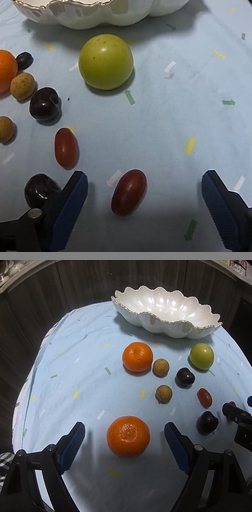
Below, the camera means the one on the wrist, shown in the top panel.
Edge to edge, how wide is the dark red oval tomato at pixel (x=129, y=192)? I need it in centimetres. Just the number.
2.0

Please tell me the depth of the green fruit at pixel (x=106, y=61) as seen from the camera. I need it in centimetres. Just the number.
14.5

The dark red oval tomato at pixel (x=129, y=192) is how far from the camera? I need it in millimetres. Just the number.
121

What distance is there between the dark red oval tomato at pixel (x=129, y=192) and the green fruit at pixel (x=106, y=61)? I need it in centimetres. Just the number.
9.7

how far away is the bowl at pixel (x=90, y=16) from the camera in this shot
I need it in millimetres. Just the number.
162

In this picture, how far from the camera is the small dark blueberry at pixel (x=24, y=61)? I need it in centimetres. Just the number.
18.3

